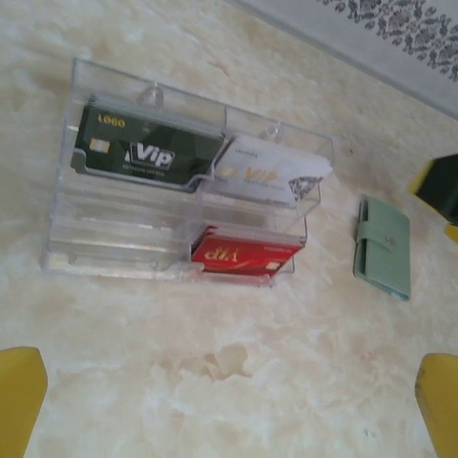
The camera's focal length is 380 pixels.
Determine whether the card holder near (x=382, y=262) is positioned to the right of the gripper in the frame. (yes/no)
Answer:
yes
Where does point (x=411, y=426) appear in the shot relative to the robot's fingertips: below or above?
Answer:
Point (x=411, y=426) appears below the robot's fingertips in the shot.
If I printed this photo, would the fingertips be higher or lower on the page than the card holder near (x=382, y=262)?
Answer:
In the photo, the fingertips appear lower than the card holder near (x=382, y=262).
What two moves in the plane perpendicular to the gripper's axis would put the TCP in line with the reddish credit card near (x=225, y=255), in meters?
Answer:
In the gripper's own frame, pointing the fingers straight at the reddish credit card near (x=225, y=255) calls for a shift of 0.004 m left and 0.072 m down.
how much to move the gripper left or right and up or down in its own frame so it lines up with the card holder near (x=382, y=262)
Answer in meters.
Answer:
The in-plane displacement from the gripper axis to the card holder near (x=382, y=262) amounts to 0.169 m right and 0.143 m down.
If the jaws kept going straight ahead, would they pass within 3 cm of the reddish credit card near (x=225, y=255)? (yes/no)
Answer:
no
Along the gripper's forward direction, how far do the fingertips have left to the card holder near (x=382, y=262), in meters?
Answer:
Projected onto the approach axis, the distance from the fingertips to the card holder near (x=382, y=262) comes to 0.293 m.
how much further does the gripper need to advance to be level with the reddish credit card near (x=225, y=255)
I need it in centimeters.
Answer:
Depth-wise, along the approach, the reddish credit card near (x=225, y=255) lies in front of the fingers by 18.6 cm.
